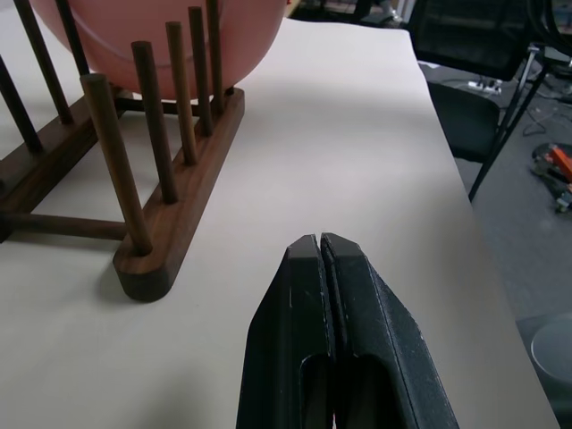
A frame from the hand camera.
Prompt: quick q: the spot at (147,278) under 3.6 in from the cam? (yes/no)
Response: No

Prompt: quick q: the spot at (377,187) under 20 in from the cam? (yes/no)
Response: Yes

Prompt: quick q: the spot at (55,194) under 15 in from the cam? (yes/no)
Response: Yes

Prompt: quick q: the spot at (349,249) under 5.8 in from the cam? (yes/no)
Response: Yes

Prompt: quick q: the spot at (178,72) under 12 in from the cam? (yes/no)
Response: Yes

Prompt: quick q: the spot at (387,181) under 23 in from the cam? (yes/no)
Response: Yes

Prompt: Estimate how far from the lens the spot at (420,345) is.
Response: ~2.5 in

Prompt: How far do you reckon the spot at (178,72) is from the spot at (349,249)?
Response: ~5.6 in

